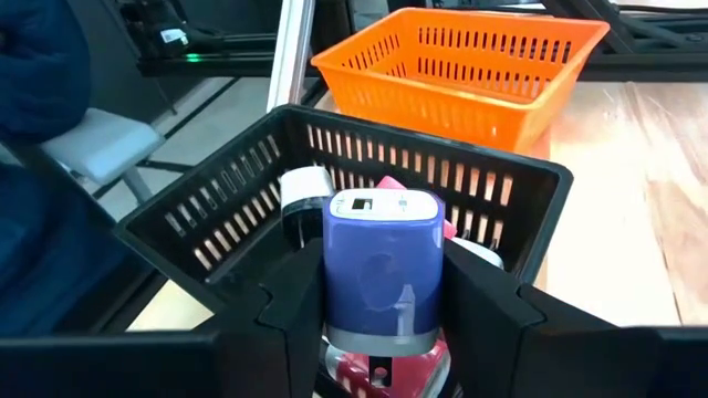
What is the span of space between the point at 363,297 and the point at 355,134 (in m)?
0.116

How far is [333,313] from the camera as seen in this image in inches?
3.43

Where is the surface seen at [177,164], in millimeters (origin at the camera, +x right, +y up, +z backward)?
(-811, 152, -1666)

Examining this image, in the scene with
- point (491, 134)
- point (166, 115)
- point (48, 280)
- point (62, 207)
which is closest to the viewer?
point (491, 134)

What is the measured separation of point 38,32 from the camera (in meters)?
0.368

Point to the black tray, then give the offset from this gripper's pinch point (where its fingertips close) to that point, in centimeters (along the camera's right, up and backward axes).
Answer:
[221, 210], offset (-7.8, 1.2, -7.7)

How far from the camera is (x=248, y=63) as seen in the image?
1.276 feet

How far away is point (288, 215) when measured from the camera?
0.173 m

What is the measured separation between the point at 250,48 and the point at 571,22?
33.9cm

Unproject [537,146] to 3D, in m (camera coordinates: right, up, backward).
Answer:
(0.118, 0.032, -0.230)

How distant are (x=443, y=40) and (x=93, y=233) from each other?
56.1 centimetres

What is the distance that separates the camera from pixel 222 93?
216.0cm

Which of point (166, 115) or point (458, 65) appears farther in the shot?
point (166, 115)

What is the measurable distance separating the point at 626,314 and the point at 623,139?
4.93 inches

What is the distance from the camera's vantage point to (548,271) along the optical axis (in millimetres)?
165

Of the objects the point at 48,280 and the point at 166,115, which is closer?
the point at 48,280

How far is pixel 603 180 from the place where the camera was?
199 millimetres

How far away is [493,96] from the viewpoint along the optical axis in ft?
0.891
